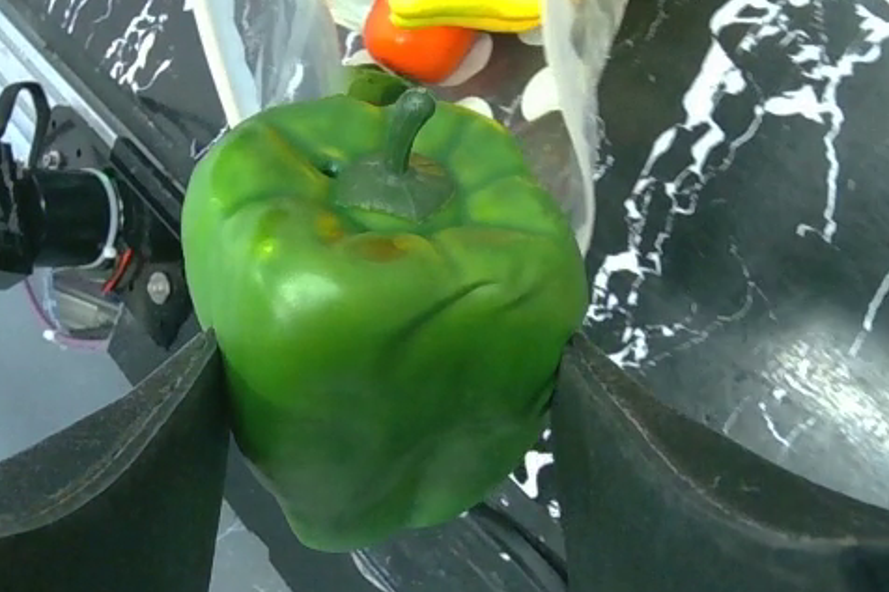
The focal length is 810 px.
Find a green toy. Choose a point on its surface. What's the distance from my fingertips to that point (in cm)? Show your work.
Where the fingertips would meet: pixel (394, 347), depth: about 14.9 cm
Green toy: pixel (383, 262), depth: about 11.6 cm
Ahead = object depth - fingertip depth = 11.6 - 14.9 = -3.3 cm
Right of the fingertips: about -0.1 cm
Down from the fingertips: about -1.6 cm
Distance = sqrt(ahead^2 + right^2 + down^2) = sqrt((-3.3)^2 + (-0.1)^2 + (-1.6)^2) = 3.7 cm
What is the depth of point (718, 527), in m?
0.065
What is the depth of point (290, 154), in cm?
13.5
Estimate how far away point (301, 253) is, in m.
0.116
